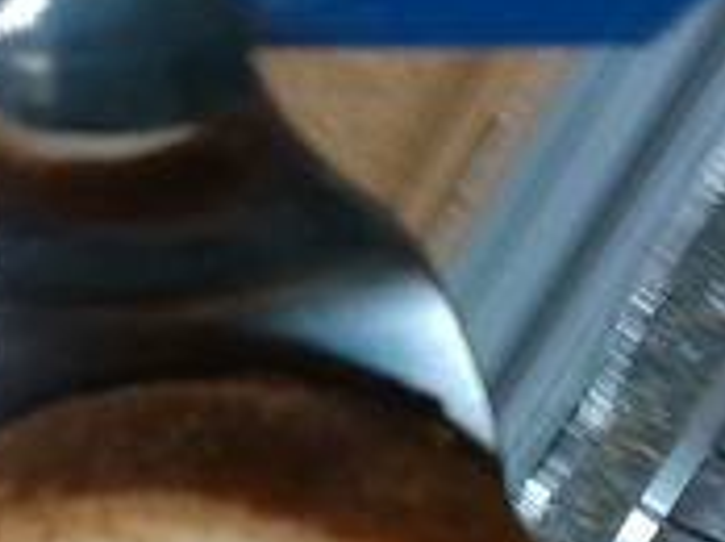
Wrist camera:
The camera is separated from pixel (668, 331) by 312 millimetres.
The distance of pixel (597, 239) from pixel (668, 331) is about 33 millimetres.
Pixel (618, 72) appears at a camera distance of 292 millimetres.
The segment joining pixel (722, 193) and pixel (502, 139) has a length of 52 millimetres.
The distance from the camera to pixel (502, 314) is 305 millimetres.
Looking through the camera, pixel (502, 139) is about 294 millimetres away.
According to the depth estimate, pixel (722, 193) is 294 millimetres from the camera.
